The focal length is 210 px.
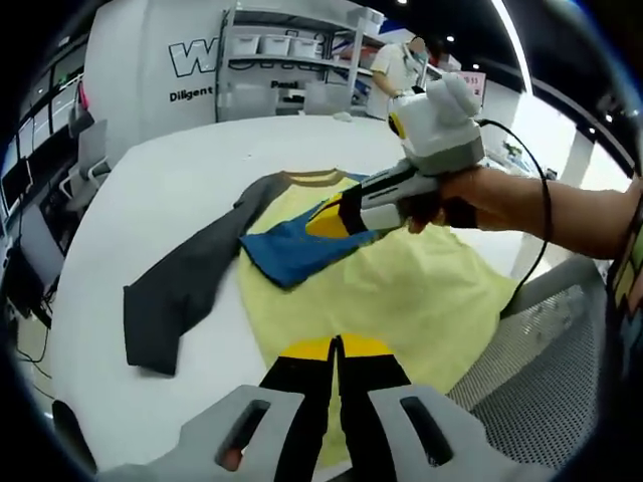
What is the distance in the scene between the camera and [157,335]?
0.141m

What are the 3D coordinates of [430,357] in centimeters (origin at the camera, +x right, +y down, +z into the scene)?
(10.4, 11.8, 17.3)

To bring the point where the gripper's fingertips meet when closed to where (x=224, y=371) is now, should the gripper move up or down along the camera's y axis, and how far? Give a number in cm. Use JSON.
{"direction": "down", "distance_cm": 6.3}

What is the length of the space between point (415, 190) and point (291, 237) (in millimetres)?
171

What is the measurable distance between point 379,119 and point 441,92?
152.6 centimetres

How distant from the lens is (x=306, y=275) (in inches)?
9.31

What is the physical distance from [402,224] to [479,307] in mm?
185

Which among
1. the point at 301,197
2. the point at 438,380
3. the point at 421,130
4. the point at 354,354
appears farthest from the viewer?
the point at 301,197

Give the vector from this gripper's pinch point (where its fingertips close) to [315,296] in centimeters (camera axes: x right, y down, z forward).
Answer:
(-0.9, 0.8, 9.3)

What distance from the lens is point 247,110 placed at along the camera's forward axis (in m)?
1.617

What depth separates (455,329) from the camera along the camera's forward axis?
0.198 metres

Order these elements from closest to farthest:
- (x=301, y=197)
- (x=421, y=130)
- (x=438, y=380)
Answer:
1. (x=421, y=130)
2. (x=438, y=380)
3. (x=301, y=197)

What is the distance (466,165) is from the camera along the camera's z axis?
13.2cm

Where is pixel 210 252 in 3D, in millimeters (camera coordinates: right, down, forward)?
(-141, 14, 232)

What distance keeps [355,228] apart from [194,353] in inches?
7.47

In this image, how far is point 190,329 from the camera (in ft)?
0.541

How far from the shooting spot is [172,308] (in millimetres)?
170

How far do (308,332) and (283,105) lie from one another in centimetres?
237.6

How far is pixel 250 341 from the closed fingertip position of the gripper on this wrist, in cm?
9.2

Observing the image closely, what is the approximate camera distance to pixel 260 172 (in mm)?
425

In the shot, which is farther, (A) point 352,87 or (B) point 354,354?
(A) point 352,87

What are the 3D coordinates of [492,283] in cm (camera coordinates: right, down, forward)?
(26.3, 6.8, 25.8)

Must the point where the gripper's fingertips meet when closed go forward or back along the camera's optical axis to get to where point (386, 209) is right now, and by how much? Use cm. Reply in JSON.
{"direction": "forward", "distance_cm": 3.7}

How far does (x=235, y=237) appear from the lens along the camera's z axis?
252 mm

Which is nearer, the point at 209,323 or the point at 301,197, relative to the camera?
the point at 209,323

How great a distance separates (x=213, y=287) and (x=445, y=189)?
24.1cm

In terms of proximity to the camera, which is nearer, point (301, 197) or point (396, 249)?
point (396, 249)
